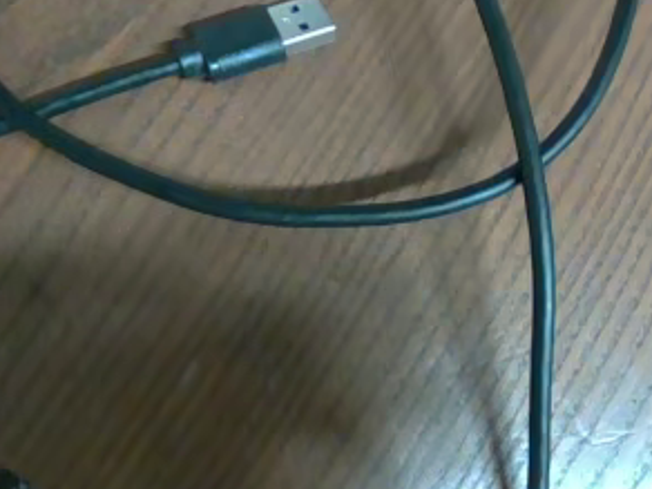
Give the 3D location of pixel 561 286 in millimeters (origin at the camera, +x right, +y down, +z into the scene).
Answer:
(56, 10, 168)

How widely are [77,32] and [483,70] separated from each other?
0.094 m

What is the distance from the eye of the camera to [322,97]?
0.557 ft

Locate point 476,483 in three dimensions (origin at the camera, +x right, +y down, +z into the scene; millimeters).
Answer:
(34, 53, 157)

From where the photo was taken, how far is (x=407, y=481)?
6.14 inches

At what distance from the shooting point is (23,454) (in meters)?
0.149

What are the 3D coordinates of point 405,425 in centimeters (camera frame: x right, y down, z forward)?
(1.8, 4.0, 15.8)

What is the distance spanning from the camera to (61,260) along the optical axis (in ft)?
0.515

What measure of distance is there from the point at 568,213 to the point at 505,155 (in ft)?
0.068

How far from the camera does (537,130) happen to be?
16.6 centimetres

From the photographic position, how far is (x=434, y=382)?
16.1 cm

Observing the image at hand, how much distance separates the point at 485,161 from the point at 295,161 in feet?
0.148

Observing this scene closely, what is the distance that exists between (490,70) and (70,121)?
9.7 centimetres

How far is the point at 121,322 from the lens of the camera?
156 millimetres

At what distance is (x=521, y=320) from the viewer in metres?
0.165

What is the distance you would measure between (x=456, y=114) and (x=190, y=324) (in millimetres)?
78

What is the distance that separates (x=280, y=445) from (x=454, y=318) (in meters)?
0.048

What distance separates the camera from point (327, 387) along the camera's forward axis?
6.22 inches
